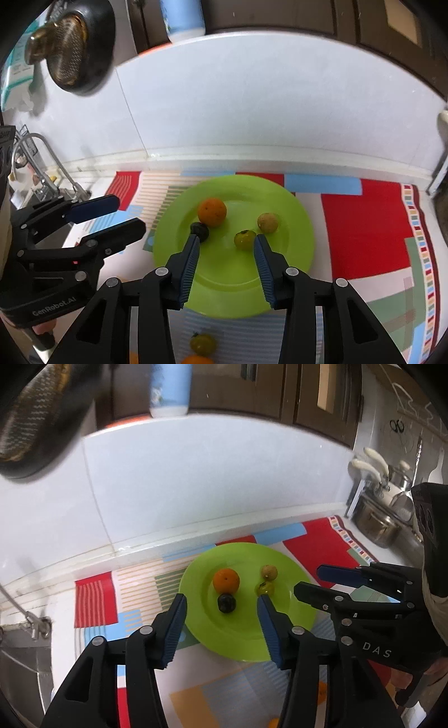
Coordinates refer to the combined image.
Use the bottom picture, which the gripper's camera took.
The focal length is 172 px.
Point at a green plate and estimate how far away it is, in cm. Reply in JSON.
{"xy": [243, 641], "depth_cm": 20.7}
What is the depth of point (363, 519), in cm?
43.8
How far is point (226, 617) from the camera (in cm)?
23.8
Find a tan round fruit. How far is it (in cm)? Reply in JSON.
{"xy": [269, 572], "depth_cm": 27.7}
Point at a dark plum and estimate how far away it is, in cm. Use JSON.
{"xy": [227, 602], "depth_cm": 23.4}
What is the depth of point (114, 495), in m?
0.207
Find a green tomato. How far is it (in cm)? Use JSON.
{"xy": [265, 588], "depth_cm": 25.1}
